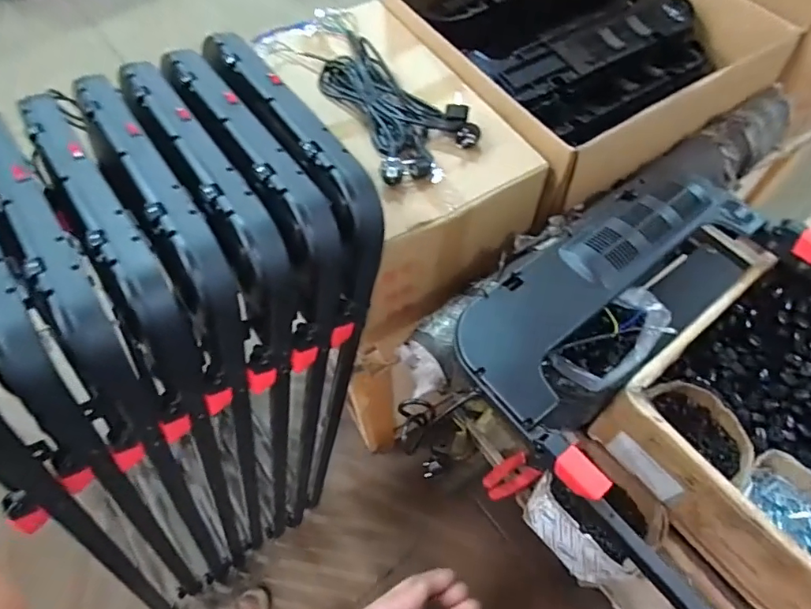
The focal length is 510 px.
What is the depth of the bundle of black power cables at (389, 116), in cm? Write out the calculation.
Opposite edges: (338, 56), (434, 178)
Actual size: about 25.3 cm
Size in the image = sqrt((434 - 338)^2 + (178 - 56)^2) = 155 px
Distance from the camera = focal length * actual size / size in the image = 510 * 25.3 / 155 = 83.2 cm
